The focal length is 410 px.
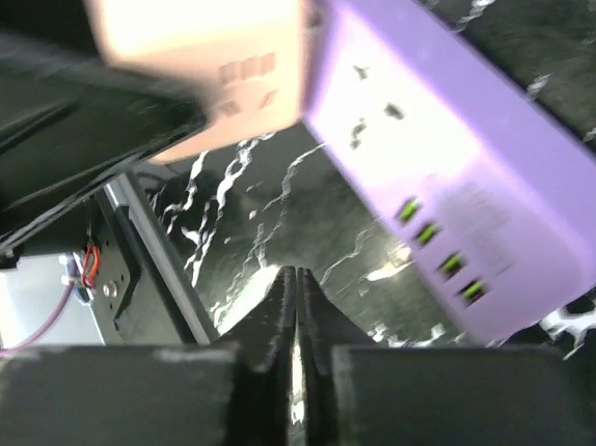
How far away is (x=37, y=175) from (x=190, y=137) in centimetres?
4.3

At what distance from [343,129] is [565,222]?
0.080m

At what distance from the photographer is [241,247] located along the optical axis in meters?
0.245

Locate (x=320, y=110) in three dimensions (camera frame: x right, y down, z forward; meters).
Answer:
(0.009, -0.044, 0.158)

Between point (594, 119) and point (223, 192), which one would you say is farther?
point (223, 192)

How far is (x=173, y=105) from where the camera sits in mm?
113

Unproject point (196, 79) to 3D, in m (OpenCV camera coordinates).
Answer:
(-0.029, -0.041, 0.117)

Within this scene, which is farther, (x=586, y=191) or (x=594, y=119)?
(x=594, y=119)

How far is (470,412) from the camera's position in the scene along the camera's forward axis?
31 millimetres

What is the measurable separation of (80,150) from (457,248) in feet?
0.360

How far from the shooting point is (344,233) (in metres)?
0.190

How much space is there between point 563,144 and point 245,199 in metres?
0.167

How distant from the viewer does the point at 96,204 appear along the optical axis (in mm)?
377

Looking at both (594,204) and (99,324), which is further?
(99,324)

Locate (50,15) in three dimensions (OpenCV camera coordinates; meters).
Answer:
(-0.089, -0.075, 0.145)

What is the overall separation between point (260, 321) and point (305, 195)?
119 mm

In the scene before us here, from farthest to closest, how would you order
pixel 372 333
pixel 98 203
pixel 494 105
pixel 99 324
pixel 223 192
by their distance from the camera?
pixel 99 324
pixel 98 203
pixel 223 192
pixel 494 105
pixel 372 333

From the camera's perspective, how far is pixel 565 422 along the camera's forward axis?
31mm

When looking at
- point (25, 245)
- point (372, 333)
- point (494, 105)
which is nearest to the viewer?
point (372, 333)

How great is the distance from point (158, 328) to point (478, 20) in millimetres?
291

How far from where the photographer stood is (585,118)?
123 millimetres

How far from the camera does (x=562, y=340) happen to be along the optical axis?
13.0 cm

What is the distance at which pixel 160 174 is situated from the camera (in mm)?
310
